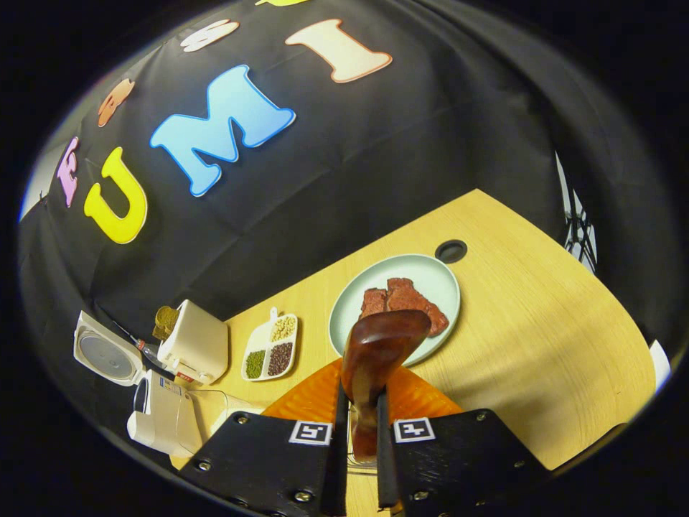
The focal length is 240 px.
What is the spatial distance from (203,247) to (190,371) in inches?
15.34

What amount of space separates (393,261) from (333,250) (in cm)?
27.5

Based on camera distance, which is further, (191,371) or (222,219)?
(222,219)

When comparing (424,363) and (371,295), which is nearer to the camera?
(424,363)

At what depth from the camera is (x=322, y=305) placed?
44.2cm

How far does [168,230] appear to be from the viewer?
53.0cm

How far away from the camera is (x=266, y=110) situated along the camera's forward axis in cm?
41.5

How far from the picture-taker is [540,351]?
15.6 centimetres

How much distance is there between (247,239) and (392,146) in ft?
1.509

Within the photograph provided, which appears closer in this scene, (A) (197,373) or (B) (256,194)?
(A) (197,373)

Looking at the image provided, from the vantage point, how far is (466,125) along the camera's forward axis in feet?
1.326

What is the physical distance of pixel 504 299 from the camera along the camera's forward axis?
23.4 centimetres

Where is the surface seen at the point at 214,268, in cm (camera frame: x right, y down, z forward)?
(-39.6, 3.1, 62.2)

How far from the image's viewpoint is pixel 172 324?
16.34 inches

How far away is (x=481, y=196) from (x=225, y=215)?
2.054ft

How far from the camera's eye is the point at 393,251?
0.446 m

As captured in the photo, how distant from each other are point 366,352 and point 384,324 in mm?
13

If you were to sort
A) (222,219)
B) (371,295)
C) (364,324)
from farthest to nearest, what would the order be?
(222,219) > (371,295) > (364,324)

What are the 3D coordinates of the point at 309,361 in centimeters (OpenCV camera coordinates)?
(-6.0, 19.2, 34.3)

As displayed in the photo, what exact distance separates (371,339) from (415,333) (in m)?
0.015

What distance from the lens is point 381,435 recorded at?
0.062 metres

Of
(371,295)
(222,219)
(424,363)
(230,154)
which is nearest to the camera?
(424,363)

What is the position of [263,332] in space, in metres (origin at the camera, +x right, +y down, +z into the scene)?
(-0.180, 0.182, 0.456)
